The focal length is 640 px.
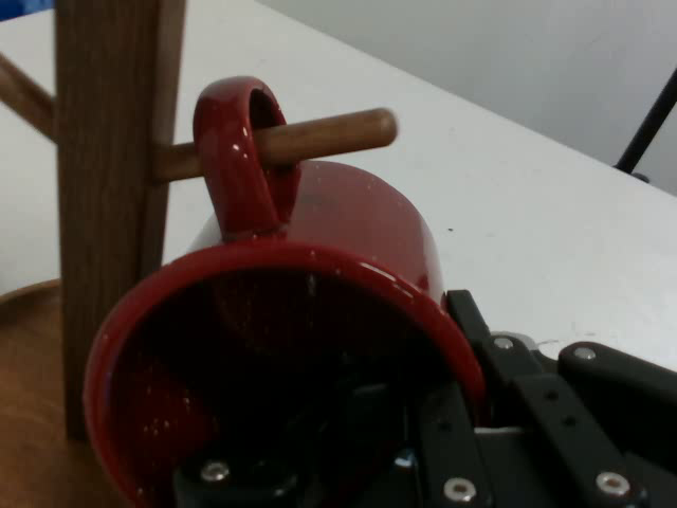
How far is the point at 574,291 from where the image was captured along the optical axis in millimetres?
424

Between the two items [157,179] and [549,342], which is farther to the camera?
[549,342]

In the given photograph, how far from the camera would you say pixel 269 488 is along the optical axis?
0.337 feet

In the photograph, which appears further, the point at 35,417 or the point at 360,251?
the point at 35,417

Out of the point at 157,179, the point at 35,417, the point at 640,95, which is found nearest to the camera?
the point at 157,179

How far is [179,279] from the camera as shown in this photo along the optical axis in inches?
5.16

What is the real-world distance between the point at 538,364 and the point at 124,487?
0.322ft

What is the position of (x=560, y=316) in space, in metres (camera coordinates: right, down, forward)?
(0.137, 0.040, 0.399)

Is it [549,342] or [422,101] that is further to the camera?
[422,101]

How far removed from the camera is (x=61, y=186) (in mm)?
162

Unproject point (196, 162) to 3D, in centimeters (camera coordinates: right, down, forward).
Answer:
(-3.6, -2.3, 16.1)

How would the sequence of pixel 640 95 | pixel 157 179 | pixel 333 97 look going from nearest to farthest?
pixel 157 179 < pixel 333 97 < pixel 640 95

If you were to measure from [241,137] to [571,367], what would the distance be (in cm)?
8.7

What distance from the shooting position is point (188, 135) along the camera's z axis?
436 mm

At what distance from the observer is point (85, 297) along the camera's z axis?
7.31 inches

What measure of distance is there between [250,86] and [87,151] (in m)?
0.042

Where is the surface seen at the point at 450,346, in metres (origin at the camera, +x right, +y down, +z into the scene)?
(0.023, 0.020, 0.134)

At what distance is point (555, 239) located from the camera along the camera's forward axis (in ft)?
1.521

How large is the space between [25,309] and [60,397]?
45 mm

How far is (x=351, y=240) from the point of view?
0.136 meters

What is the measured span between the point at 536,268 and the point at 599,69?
601mm

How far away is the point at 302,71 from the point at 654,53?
576 mm

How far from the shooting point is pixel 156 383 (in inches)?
6.72
